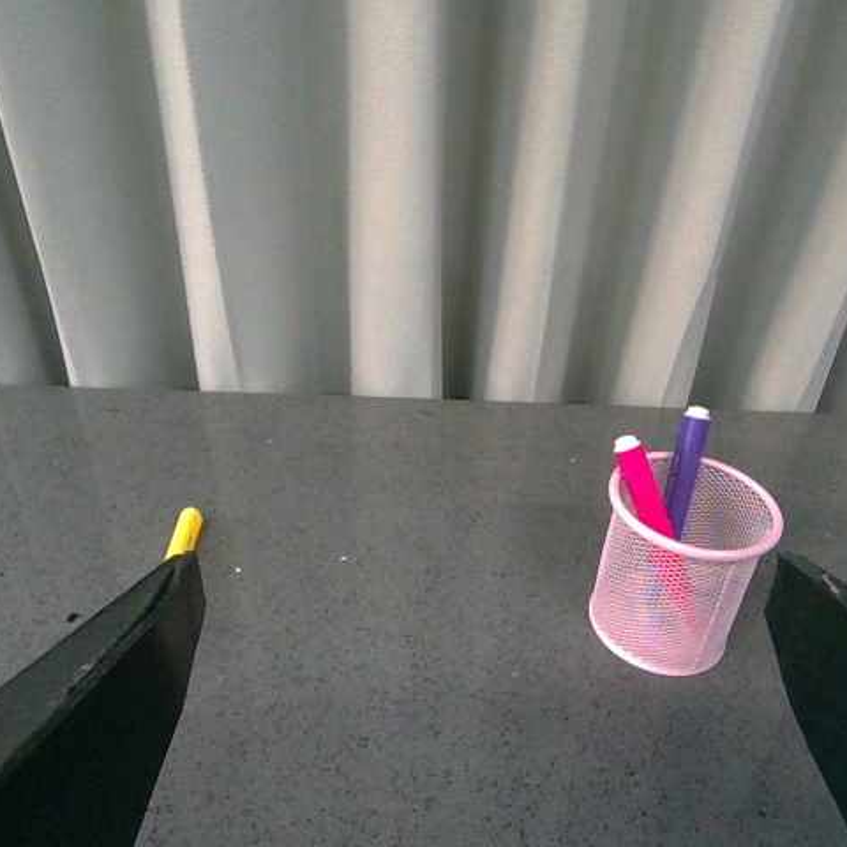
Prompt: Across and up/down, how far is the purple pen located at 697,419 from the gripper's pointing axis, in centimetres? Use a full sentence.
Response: The sideways and vertical offset from the gripper's axis to the purple pen located at 697,419 is 13.6 centimetres right and 10.2 centimetres down.

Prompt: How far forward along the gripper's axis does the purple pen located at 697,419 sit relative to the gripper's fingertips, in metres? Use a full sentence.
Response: Measured along the approach axis, the fingertips are short of the purple pen located at 697,419 by 0.234 metres.

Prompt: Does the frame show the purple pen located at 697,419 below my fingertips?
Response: No.

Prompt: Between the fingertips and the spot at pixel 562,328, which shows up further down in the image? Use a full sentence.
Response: The fingertips are further down in the image.

